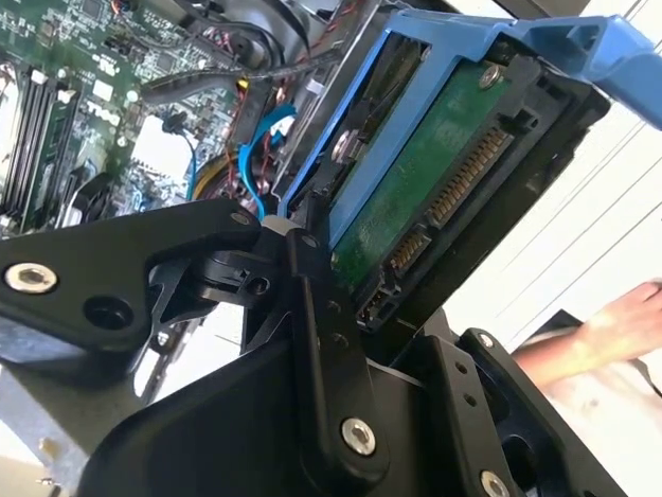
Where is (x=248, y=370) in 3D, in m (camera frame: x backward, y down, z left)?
(-0.076, 0.022, 0.015)

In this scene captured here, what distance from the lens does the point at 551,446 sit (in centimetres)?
8.9

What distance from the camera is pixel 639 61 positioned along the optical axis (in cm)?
7.4

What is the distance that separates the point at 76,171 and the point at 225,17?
0.614 ft

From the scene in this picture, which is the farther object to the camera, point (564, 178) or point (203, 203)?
point (564, 178)

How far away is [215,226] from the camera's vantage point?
10.0 centimetres

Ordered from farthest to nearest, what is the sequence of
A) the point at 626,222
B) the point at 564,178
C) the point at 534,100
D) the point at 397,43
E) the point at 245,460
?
1. the point at 626,222
2. the point at 564,178
3. the point at 397,43
4. the point at 534,100
5. the point at 245,460

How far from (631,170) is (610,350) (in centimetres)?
33.3

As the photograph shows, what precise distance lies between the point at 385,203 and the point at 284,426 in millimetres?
68

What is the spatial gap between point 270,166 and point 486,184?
0.755ft

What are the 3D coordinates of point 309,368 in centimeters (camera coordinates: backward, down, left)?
(-7.5, 2.1, 0.4)

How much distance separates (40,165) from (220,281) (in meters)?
0.331

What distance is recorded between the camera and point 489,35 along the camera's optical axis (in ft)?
0.318

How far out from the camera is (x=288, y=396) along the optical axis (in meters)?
0.075

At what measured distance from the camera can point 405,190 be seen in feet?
0.367

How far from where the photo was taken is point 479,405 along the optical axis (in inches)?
3.44

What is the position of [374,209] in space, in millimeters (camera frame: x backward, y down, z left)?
(-122, -11, -13)

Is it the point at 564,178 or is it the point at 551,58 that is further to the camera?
the point at 564,178

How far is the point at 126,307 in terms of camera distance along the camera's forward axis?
0.069 meters

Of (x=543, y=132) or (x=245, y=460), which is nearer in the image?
(x=245, y=460)

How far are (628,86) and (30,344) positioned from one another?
0.109m

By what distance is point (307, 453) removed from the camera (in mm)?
64

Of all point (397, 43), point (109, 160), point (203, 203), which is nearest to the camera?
point (203, 203)
